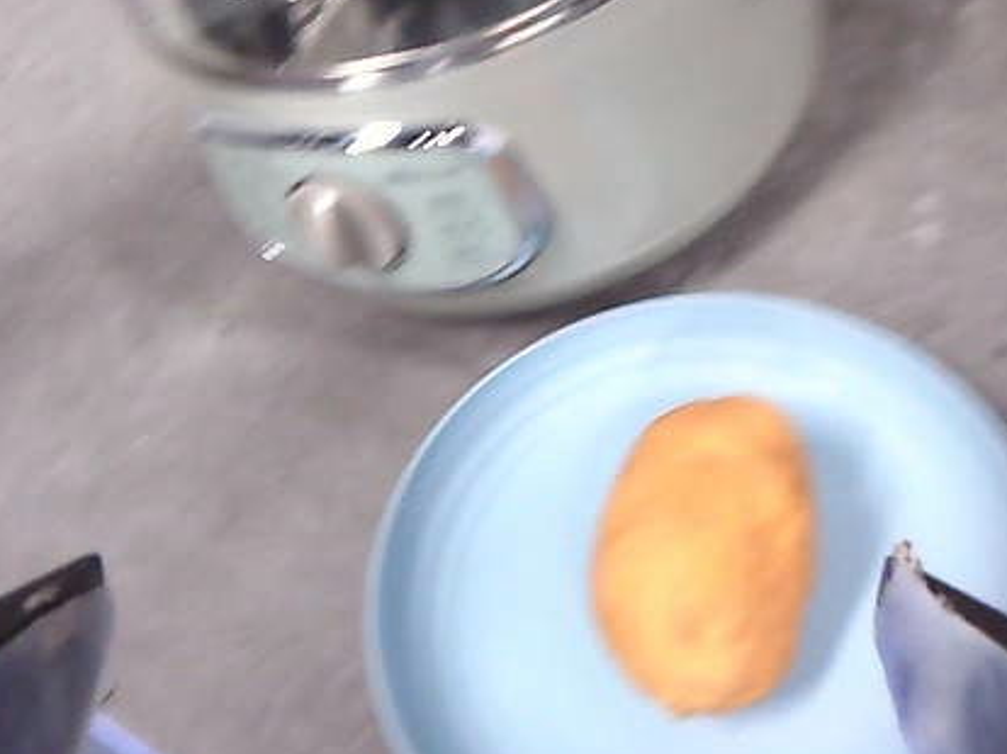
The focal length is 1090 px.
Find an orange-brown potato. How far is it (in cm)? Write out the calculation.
Position in the image: (704, 565)
Edge pixels: (704, 402), (704, 711)
Span in the image = 711 - 402 = 309 px
Actual span: about 8.6 cm
Distance = focal length * actual span / span in the image = 1090 * 8.6 / 309 = 30.3 cm
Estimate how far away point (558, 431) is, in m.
0.384
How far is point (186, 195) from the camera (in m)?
0.529
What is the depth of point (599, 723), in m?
0.327
